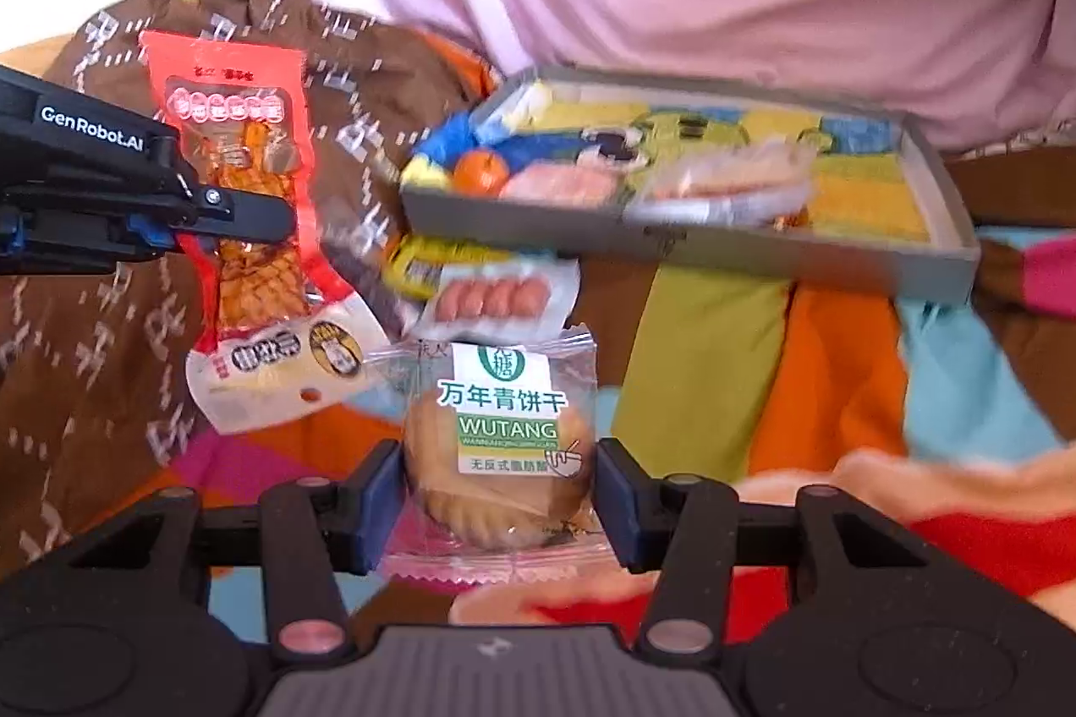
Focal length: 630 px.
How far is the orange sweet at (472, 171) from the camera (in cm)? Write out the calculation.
Real size ≈ 3.8 cm
Opposite edges: (453, 170), (509, 175)
Apparent size = √((509 − 453)² + (175 − 170)²) = 56 px
Depth = focal length × real size / apparent size = 630 × 3.8 / 56 = 42.8 cm
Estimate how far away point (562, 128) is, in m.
0.52
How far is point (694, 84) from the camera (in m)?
0.51
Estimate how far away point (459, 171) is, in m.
0.41
